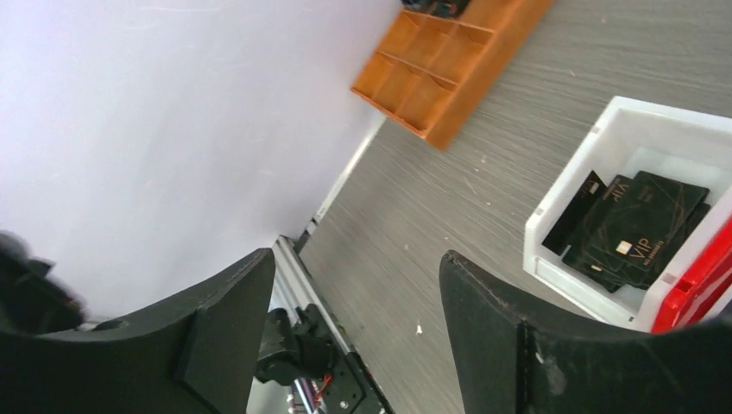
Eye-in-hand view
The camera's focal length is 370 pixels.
Out of the white bin seen at (570,185) and the spot at pixel (181,141), which is closer in?
=> the white bin seen at (570,185)
what depth is the spot at pixel (59,112) at
Report lengths in mm. A rough figure will do.
=> about 537 mm
Which object, the spot at pixel (575,50) or the spot at pixel (236,175), has more distance to the camera?
=> the spot at pixel (236,175)
What's the distance between the white bin seen at (570,185) and the spot at pixel (59,112) (mm)? A rough figure will do.
=> about 672 mm
